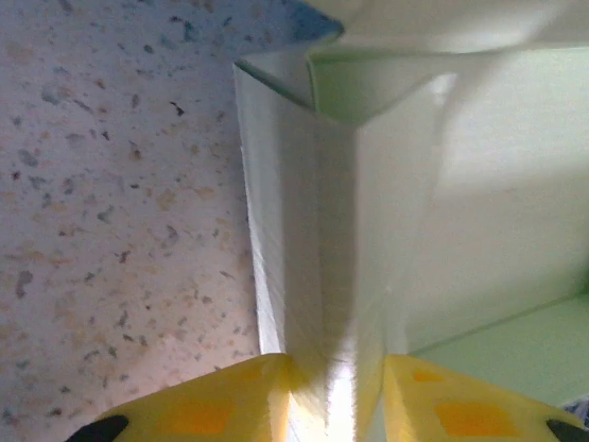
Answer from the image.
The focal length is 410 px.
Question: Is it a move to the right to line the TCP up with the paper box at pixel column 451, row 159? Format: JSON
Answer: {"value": true}

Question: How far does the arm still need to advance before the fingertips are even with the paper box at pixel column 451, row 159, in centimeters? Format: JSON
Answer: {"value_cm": 4.0}

